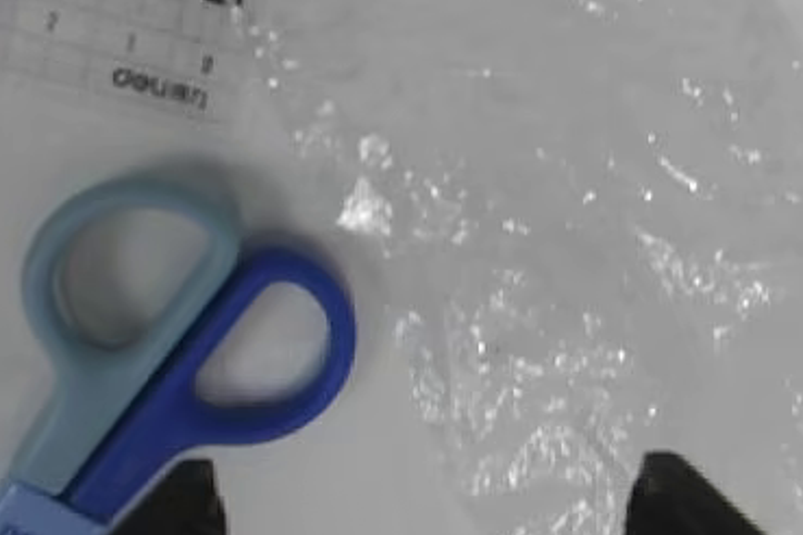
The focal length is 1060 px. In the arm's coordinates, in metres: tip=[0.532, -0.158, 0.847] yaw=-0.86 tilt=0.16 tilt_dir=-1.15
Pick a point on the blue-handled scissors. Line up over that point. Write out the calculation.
Blue-handled scissors: pixel (146, 362)
Spot straight below the gripper: (356, 255)
Offset right in the picture ≈ -0.035 m
Offset up in the picture ≈ -0.013 m
Picture right, in the arm's axes = (cos(yaw), sin(yaw)) = (cos(-0.86), sin(-0.86)) = (0.652, -0.758)
Picture up, in the arm's axes = (-sin(yaw), cos(yaw)) = (0.758, 0.652)
Move = offset right × picture right + offset up × picture up = -0.035 × (0.652, -0.758) + (-0.013) × (0.758, 0.652) = (-0.033, 0.018) m
New position = tip + move = (0.532, -0.158) + (-0.033, 0.018) = (0.499, -0.140) m
Length of the move = √((-0.033)² + 0.018²) = 0.038 m
Lined up already (within 0.02 m)? 0.038 ≥ 0.02, so no
